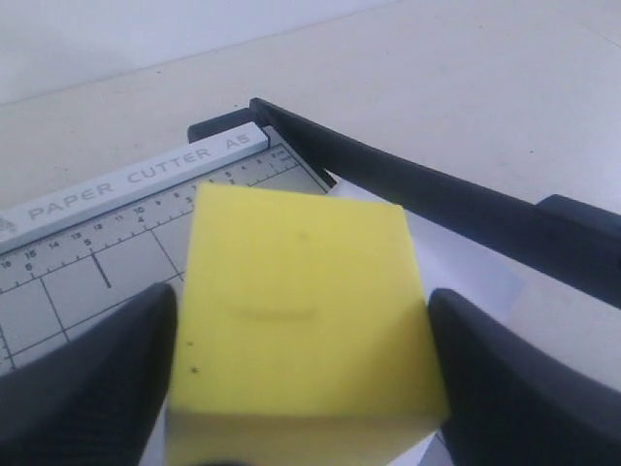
The distance between the lens and the point at x=149, y=154 is 0.31 metres.
Seen from the camera, the point at x=614, y=76 lies at a depth of 0.44 metres.
Looking through the camera, the point at x=333, y=210 is about 0.13 metres away.
The range from the camera to the point at x=61, y=283 is 0.21 metres.
